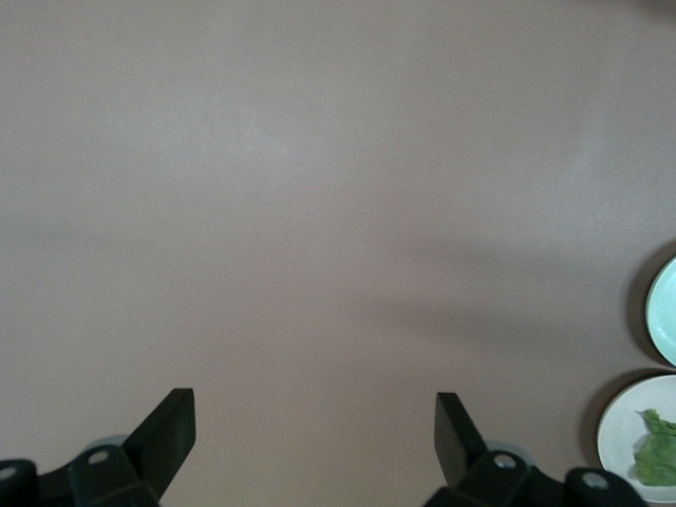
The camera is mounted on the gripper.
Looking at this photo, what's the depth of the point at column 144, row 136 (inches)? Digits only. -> 22.7
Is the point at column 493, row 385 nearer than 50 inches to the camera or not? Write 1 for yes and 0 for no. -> 1
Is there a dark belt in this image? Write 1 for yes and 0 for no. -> 0
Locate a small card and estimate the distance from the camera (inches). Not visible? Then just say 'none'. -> none
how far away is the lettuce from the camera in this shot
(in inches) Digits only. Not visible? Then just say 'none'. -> 23.4
